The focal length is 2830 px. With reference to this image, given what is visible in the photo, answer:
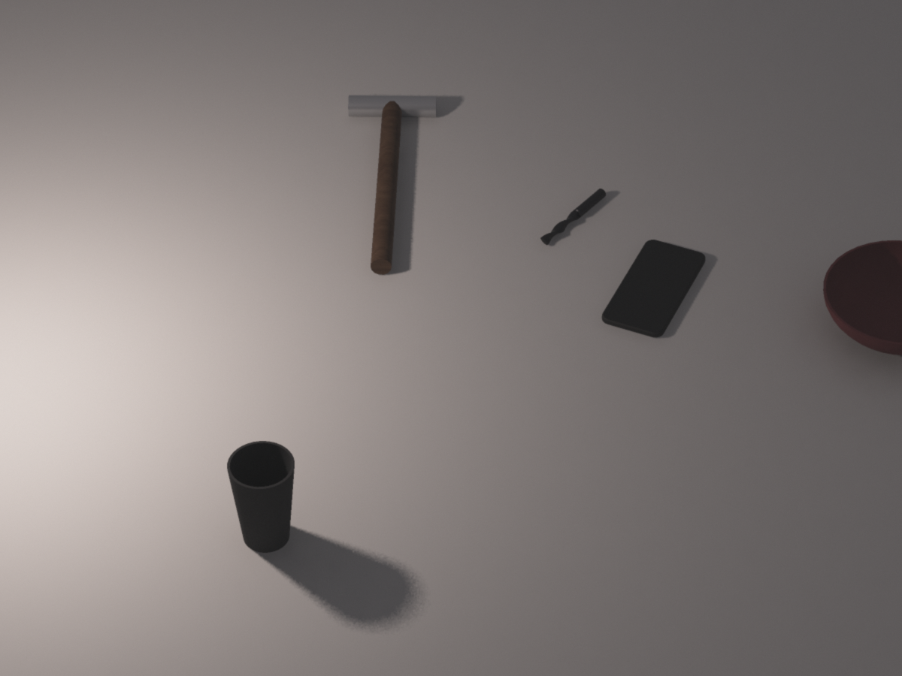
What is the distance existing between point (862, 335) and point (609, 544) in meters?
0.406

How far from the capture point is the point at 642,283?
10.869ft

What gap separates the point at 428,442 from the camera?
3132 mm

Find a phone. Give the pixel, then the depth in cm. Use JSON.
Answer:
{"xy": [653, 288], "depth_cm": 330.6}

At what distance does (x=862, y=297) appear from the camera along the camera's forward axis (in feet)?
10.804

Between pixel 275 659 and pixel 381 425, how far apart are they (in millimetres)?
358

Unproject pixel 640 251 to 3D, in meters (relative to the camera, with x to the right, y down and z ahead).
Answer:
(0.225, -0.102, 3.355)

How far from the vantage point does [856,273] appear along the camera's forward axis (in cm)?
329.9

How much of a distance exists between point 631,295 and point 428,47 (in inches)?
21.70

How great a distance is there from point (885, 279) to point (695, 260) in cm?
22.3

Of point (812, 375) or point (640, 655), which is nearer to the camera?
point (640, 655)

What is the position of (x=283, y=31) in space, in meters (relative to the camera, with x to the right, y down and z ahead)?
(-0.220, -0.402, 3.700)

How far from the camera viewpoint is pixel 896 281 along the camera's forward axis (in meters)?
3.307

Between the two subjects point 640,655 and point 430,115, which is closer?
point 640,655

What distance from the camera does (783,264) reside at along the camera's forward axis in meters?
3.348

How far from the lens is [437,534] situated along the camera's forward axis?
3.029 m

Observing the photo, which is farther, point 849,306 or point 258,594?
point 849,306

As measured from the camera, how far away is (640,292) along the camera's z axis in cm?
330.1
